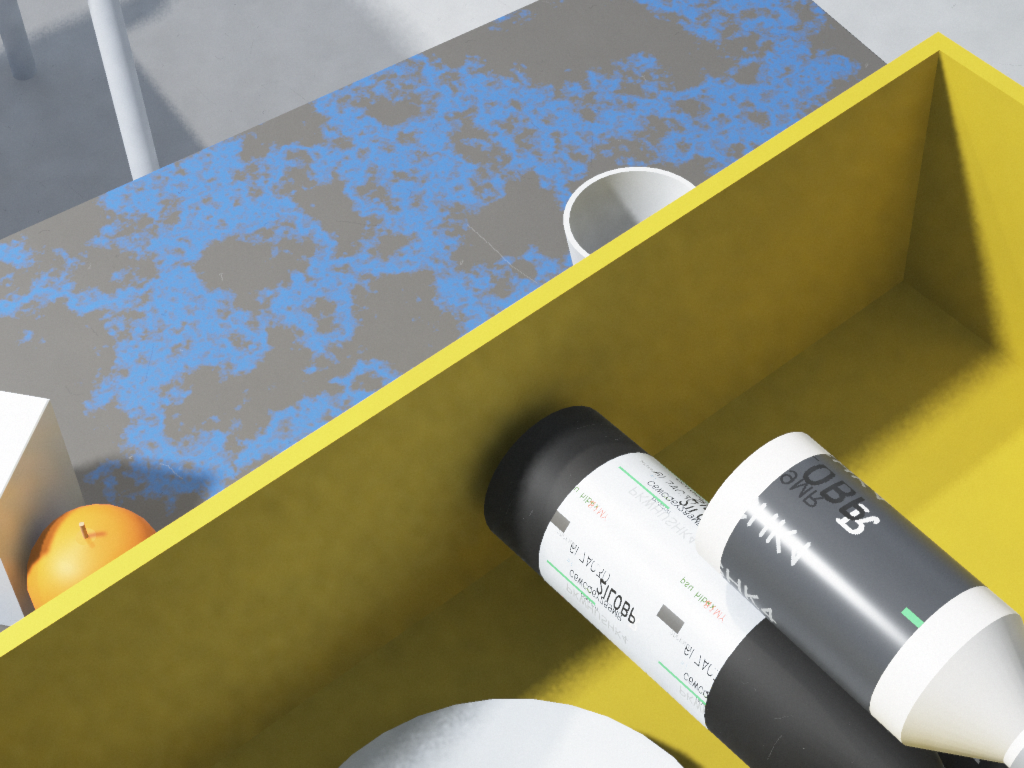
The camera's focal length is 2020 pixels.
(1) Which of the surface at (908, 478) and the surface at (56, 754) is at the front, depth-wise?
Solution: The surface at (56, 754).
(2) Which of the surface at (811, 712) and the surface at (969, 190) is at the front, depth-wise?
Solution: The surface at (811, 712).
(3) Please tell me the depth of the surface at (651, 420) as seen from the camera.
Solution: 102.9 cm.
(4) Find the depth of the surface at (461, 581).
Solution: 99.9 cm.
(5) Roughly how far is the surface at (56, 754) from the surface at (934, 266) in the actual scene?
Solution: 53.2 cm.
(6) Please determine how far apart the surface at (461, 581) and the surface at (651, 420) are.
Solution: 12.8 cm.
(7) What's the range from the camera to the surface at (934, 266)?
Solution: 109.5 cm.
